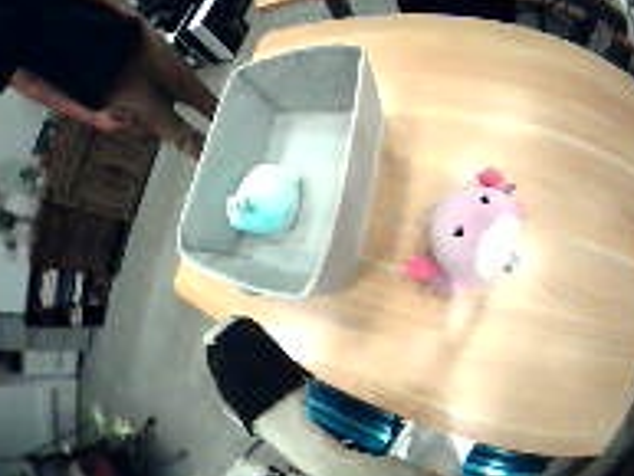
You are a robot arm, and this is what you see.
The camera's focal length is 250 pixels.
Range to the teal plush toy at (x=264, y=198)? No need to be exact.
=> 37 cm
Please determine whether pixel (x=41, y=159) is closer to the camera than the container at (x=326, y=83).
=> no
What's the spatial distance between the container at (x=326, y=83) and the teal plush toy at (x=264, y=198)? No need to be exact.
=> 22 cm
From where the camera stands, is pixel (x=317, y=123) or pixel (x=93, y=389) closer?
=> pixel (x=317, y=123)
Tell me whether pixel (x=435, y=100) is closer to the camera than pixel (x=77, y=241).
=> yes
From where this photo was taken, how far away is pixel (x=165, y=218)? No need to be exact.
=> 169 cm
